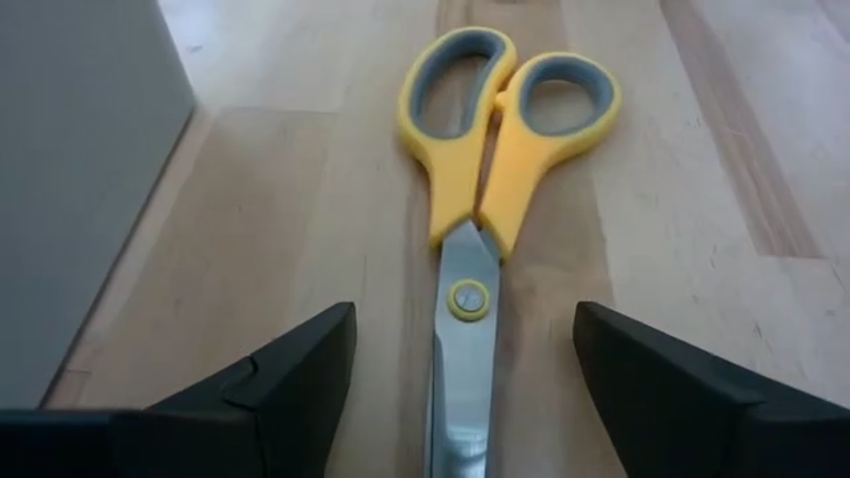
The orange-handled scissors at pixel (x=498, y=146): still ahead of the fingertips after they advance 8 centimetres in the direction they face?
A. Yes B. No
B. No
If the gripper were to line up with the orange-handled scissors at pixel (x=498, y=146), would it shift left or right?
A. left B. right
B. right
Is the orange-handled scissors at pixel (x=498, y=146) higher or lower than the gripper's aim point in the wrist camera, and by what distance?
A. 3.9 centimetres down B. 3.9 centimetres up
B. 3.9 centimetres up
